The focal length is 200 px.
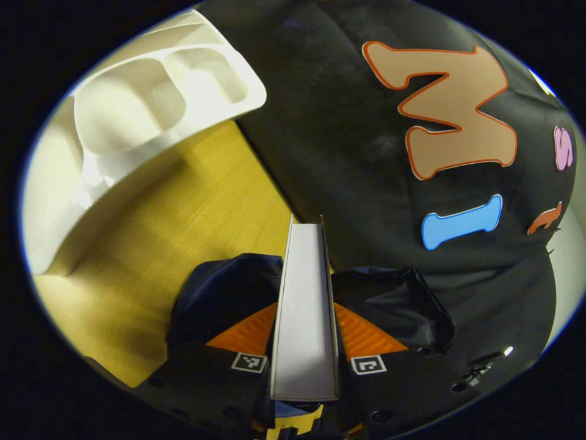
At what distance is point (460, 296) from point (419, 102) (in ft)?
2.936

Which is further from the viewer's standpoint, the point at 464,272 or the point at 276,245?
the point at 464,272

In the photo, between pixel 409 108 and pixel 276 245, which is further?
pixel 276 245

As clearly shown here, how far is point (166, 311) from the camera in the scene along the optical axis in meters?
0.173

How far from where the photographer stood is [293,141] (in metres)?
0.364

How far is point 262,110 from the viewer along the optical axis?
0.331m

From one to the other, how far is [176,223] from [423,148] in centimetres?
43.5

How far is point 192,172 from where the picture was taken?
26.6 centimetres

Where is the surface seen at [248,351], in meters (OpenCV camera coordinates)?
(-0.024, 0.074, 0.076)

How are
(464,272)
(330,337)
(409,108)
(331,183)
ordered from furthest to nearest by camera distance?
(464,272) > (331,183) > (409,108) > (330,337)

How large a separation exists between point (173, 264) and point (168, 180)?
126 mm

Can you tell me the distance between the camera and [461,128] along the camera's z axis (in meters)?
0.220

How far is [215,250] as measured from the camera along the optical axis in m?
0.275

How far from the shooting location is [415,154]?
0.997ft

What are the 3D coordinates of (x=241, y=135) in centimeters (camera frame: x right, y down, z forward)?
(-12.0, -21.5, 39.5)

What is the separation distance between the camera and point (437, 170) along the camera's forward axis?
311mm

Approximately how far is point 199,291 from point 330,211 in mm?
371
